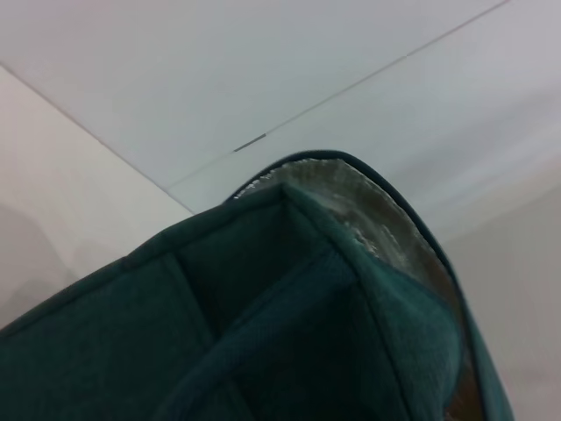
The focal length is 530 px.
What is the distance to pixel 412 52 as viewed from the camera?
0.60 meters

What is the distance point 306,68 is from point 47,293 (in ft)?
1.14

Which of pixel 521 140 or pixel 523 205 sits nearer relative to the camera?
pixel 521 140

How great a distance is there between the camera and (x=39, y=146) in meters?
0.41

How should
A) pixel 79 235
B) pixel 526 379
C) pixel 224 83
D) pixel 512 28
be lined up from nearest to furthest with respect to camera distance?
1. pixel 79 235
2. pixel 224 83
3. pixel 512 28
4. pixel 526 379

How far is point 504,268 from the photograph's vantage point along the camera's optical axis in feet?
5.06

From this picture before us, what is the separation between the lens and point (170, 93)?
0.51 meters

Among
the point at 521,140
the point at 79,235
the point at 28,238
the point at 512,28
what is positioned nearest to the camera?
the point at 28,238

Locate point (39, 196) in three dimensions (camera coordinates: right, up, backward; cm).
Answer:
(-16.4, 1.1, -37.6)

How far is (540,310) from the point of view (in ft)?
4.96

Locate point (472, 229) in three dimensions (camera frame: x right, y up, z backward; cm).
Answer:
(56.7, -4.7, -153.9)

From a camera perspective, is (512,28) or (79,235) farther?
(512,28)

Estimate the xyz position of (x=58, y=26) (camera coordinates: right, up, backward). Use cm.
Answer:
(-15.9, 13.7, -39.7)

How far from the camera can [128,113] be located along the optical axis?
0.51 metres

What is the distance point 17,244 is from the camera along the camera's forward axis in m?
0.32

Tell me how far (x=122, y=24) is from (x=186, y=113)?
13.7 cm

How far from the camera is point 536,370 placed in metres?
1.49

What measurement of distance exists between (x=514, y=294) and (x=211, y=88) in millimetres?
1299

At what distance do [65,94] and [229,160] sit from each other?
0.23 m

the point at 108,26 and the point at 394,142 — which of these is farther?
the point at 394,142

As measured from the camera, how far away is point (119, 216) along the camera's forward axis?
1.638 feet

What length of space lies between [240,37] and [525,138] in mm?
727

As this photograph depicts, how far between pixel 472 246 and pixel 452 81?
968 mm
